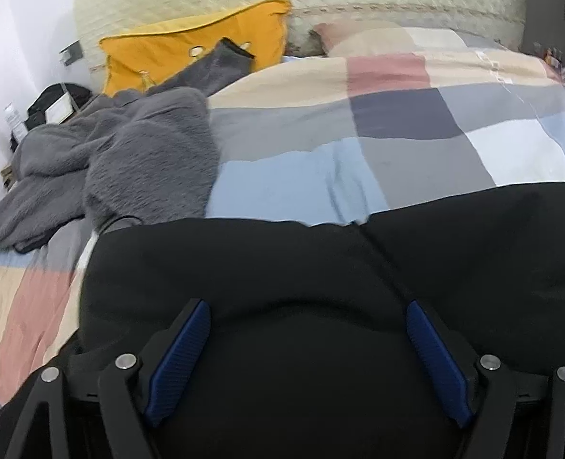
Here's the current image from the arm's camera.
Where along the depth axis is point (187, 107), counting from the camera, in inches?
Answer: 16.9 in
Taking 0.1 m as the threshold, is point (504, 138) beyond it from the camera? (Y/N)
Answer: Y
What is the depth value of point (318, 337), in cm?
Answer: 10.4 cm
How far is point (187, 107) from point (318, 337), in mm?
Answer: 436 mm
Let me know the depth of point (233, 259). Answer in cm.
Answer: 12.5 cm
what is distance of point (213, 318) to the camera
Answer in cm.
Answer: 11.4 cm
